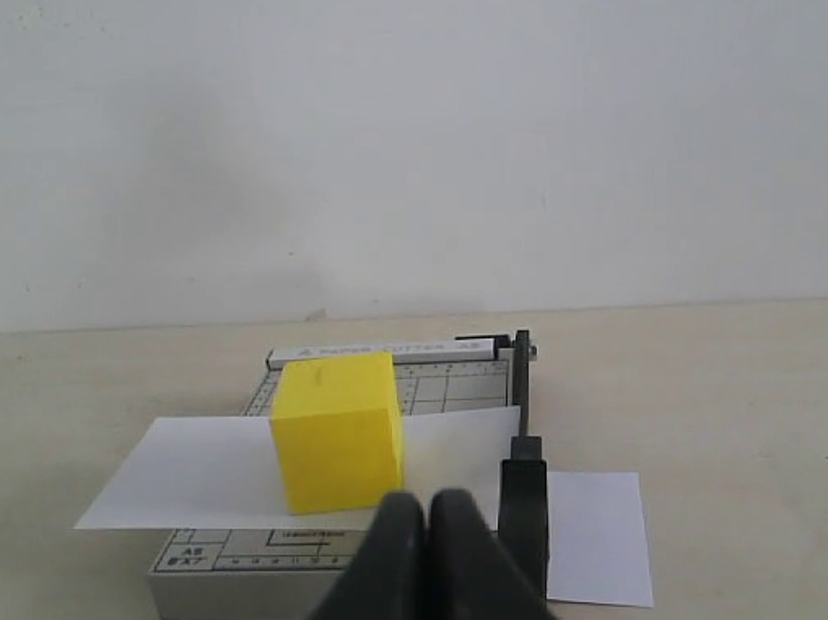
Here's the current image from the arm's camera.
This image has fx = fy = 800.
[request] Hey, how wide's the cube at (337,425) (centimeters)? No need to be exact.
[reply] 6 centimeters
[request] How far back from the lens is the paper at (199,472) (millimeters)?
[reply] 463 millimeters
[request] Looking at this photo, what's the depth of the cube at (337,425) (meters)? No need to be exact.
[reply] 0.39 meters
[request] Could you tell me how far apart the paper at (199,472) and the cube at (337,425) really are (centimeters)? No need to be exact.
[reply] 12 centimeters
